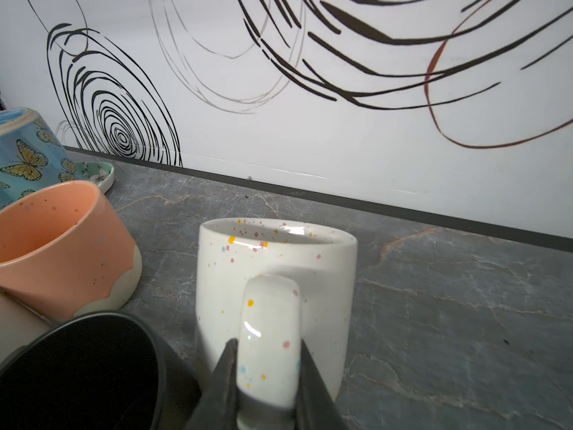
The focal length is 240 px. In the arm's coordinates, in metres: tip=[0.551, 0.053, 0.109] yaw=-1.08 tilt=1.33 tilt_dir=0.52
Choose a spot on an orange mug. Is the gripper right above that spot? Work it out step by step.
Orange mug: pixel (56, 249)
Going straight down, the gripper lands at: (278, 415)
Error right in the image ≈ -0.139 m
Error up in the image ≈ 0.070 m
Image right, in the arm's axes = (cos(yaw), sin(yaw)) = (cos(-1.08), sin(-1.08)) = (0.471, -0.882)
Image up, in the arm's axes = (-sin(yaw), cos(yaw)) = (0.882, 0.471)
Move = error right × image right + error up × image up = -0.139 × (0.471, -0.882) + 0.070 × (0.882, 0.471) = (-0.004, 0.156) m
Goal = tip + move = (0.551, 0.053) + (-0.004, 0.156) = (0.547, 0.209) m
Length of the move = √((-0.004)² + 0.156²) = 0.156 m
Lined up (within 0.02 m)? 0.156 ≥ 0.02, so no
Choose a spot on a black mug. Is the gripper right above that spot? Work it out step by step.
Black mug: pixel (87, 373)
Going straight down, the gripper lands at: (278, 415)
Error right in the image ≈ -0.104 m
Error up in the image ≈ 0.010 m
Image right, in the arm's axes = (cos(yaw), sin(yaw)) = (cos(-1.08), sin(-1.08)) = (0.471, -0.882)
Image up, in the arm's axes = (-sin(yaw), cos(yaw)) = (0.882, 0.471)
Move = error right × image right + error up × image up = -0.104 × (0.471, -0.882) + 0.010 × (0.882, 0.471) = (-0.040, 0.096) m
Goal = tip + move = (0.551, 0.053) + (-0.040, 0.096) = (0.511, 0.149) m
Length of the move = √((-0.040)² + 0.096²) = 0.104 m
Lined up (within 0.02 m)? 0.104 ≥ 0.02, so no
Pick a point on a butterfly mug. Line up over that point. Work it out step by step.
Butterfly mug: pixel (8, 141)
Going straight down, the gripper lands at: (278, 415)
Error right in the image ≈ -0.294 m
Error up in the image ≈ 0.226 m
Image right, in the arm's axes = (cos(yaw), sin(yaw)) = (cos(-1.08), sin(-1.08)) = (0.471, -0.882)
Image up, in the arm's axes = (-sin(yaw), cos(yaw)) = (0.882, 0.471)
Move = error right × image right + error up × image up = -0.294 × (0.471, -0.882) + 0.226 × (0.882, 0.471) = (0.061, 0.366) m
Goal = tip + move = (0.551, 0.053) + (0.061, 0.366) = (0.612, 0.419) m
Length of the move = √(0.061² + 0.366²) = 0.371 m
Already lined up (within 0.02 m)? 0.371 ≥ 0.02, so no
